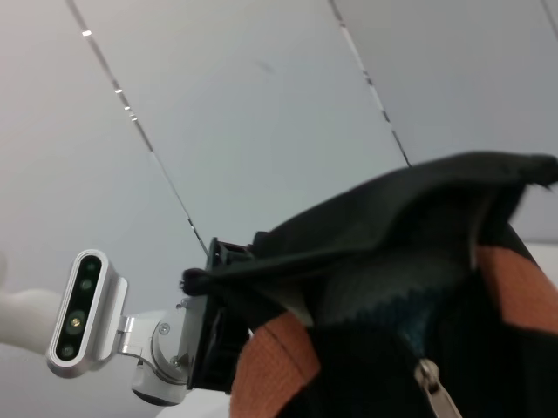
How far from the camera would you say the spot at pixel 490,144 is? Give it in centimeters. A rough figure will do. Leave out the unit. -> 76
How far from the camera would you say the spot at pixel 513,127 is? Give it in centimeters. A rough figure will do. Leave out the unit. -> 71
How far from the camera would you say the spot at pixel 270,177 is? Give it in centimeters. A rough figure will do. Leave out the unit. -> 91
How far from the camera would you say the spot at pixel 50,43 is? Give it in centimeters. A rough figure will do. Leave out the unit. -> 82
